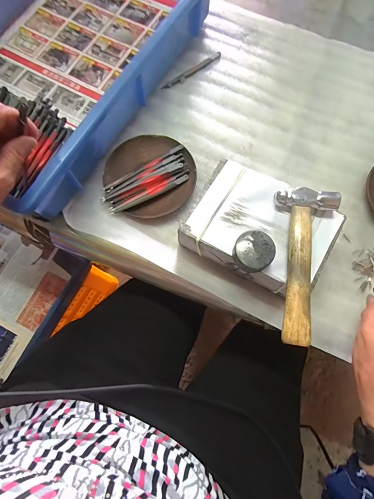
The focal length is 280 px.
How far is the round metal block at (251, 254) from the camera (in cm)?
27.6
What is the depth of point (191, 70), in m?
0.41
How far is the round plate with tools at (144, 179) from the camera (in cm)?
36.2
